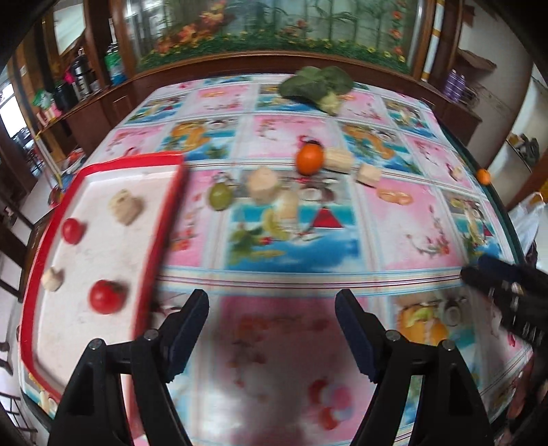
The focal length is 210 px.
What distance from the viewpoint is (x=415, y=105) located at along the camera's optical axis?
14.44 inches

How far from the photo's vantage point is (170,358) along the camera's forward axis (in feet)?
0.206

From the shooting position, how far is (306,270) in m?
0.173

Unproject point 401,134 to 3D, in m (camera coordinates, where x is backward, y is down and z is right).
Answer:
(-0.307, -0.191, 0.244)

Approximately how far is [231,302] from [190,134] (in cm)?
26.5

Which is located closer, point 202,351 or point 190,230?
point 202,351

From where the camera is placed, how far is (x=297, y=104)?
0.341 meters

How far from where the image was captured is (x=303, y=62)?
0.826 m

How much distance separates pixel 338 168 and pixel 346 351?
18.9cm

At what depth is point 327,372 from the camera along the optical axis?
0.128 metres

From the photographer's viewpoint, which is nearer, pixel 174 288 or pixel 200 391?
pixel 200 391

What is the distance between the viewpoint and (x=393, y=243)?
0.186m

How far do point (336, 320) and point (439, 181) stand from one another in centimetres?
27.6

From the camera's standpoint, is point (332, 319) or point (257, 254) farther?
point (257, 254)

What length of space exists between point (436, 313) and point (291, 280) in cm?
14.9

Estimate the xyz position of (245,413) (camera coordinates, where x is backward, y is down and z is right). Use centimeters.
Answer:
(-11.1, 12.8, -1.9)

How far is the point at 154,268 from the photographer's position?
0.508ft

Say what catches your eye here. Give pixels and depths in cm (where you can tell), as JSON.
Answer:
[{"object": "orange fruit", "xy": [310, 159], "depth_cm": 20.6}, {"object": "green leafy vegetable", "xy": [315, 84], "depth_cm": 29.3}, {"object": "small orange", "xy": [484, 176]}, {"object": "red-rimmed white tray", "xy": [161, 220], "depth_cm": 16.4}, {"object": "green fruit", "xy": [221, 196], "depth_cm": 19.2}]
